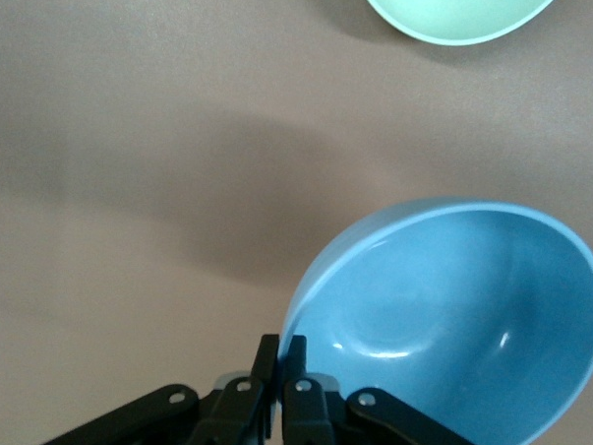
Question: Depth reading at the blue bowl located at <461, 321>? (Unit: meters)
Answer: 0.190 metres

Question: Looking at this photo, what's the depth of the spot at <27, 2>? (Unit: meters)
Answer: 0.271 metres

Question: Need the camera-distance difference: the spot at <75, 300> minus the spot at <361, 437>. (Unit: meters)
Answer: 0.251 metres

